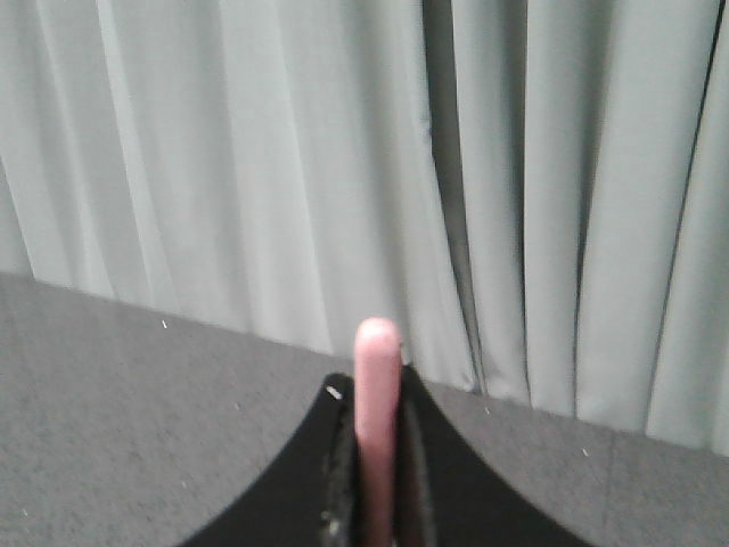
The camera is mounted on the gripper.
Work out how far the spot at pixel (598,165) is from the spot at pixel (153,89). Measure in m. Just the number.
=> 0.534
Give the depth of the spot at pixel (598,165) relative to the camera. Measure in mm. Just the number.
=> 526
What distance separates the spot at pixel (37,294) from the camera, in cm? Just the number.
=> 94.3
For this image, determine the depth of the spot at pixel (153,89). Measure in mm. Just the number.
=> 714
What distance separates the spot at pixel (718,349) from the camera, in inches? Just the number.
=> 21.5
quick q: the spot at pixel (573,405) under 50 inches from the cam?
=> yep
